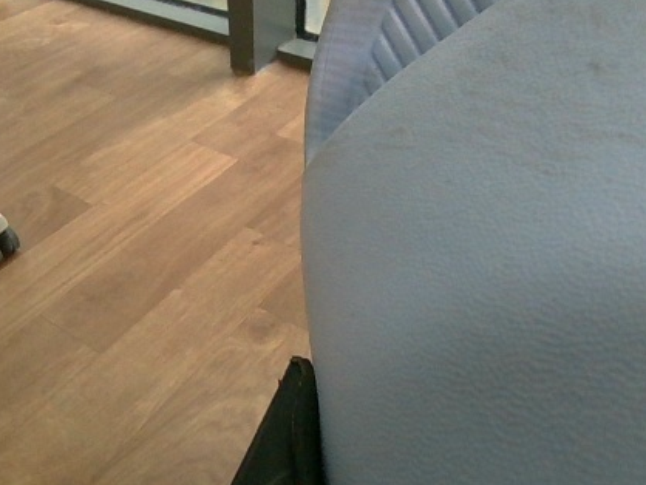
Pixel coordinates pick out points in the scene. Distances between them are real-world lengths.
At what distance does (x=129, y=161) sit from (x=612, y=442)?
104.6cm

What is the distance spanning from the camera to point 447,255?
70 millimetres

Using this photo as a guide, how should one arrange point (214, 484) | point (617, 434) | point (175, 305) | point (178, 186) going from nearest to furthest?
point (617, 434) < point (214, 484) < point (175, 305) < point (178, 186)

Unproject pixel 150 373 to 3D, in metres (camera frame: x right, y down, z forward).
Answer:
(-0.200, 0.151, 0.699)

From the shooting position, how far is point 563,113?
69 mm

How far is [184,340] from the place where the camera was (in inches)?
28.87

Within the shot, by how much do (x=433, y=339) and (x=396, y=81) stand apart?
36 millimetres

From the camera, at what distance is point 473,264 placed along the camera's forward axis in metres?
0.07

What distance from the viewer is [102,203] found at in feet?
3.10

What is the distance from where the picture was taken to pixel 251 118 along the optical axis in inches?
45.49

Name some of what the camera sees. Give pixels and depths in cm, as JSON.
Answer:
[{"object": "slide", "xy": [550, 300], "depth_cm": 6.6}]

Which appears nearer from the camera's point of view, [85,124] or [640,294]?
[640,294]

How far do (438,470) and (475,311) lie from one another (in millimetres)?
18

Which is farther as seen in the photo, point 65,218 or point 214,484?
point 65,218

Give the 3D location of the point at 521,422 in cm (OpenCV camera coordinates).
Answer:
(2.1, 1.9, 6.6)

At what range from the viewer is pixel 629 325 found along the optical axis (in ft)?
0.21

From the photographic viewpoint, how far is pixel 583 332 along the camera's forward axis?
0.214ft

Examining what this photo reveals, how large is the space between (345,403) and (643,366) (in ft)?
0.11
